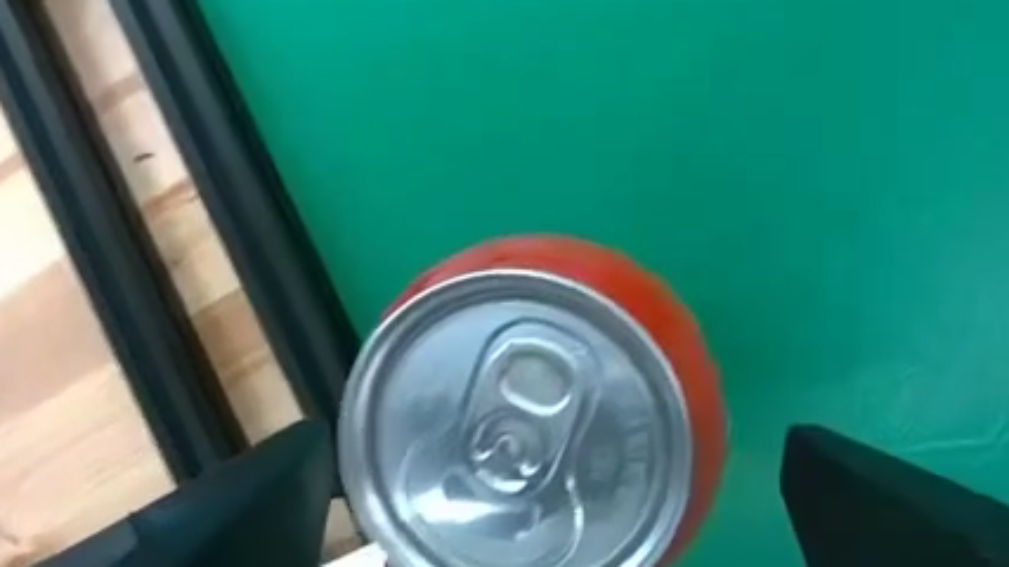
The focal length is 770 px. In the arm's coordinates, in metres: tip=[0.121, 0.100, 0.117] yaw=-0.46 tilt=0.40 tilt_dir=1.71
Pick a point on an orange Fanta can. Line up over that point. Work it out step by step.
Orange Fanta can: at (537, 457)
Spot straight below the gripper: (562, 448)
Error right in the picture ≈ -0.004 m
Error up in the picture ≈ -0.002 m
Picture right, in the arm's axes = (cos(yaw), sin(yaw)) = (cos(-0.46), sin(-0.46)) = (0.896, -0.444)
Picture up, in the arm's axes = (-sin(yaw), cos(yaw)) = (0.444, 0.896)
Move = error right · picture right + error up · picture up = -0.004 · (0.896, -0.444) + (-0.002) · (0.444, 0.896) = (-0.004, 0.000) m
New position = tip + move = (0.121, 0.100) + (-0.004, 0.000) = (0.117, 0.100) m
Length of the move = √((-0.004)² + 0.000²) = 0.004 m
Lined up before the move (within 0.02 m)? 0.004 < 0.02, so yes
